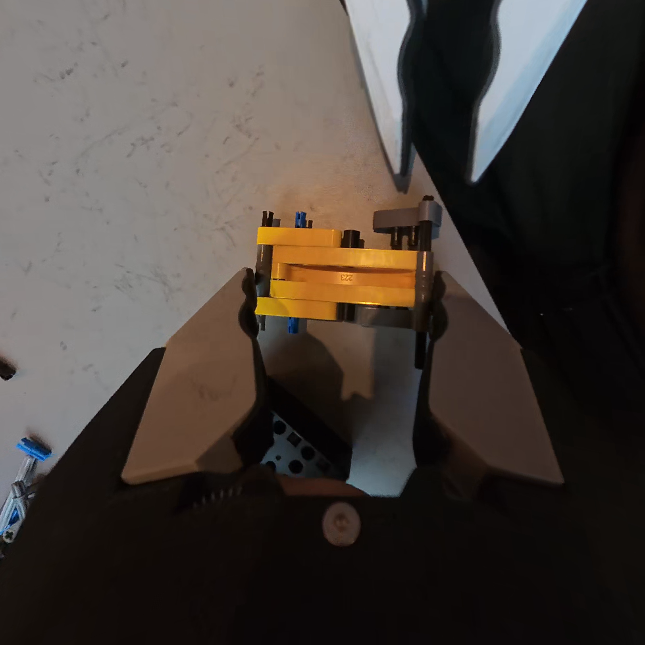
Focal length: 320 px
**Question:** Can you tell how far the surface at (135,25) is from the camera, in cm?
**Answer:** From the lens, the surface at (135,25) is about 15.5 cm away.

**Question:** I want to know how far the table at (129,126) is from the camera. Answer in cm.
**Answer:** The table at (129,126) lies at roughly 16.2 cm from the camera.

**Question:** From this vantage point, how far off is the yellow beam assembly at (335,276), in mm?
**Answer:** Relative to the camera, the yellow beam assembly at (335,276) sits at a depth of 141 mm.

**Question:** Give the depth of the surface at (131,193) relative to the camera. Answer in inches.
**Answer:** Relative to the camera, the surface at (131,193) sits at a depth of 6.5 in.

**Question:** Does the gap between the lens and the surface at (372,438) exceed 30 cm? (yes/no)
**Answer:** no

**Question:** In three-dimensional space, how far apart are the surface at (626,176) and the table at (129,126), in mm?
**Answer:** The distance of the surface at (626,176) from the table at (129,126) is about 314 mm.

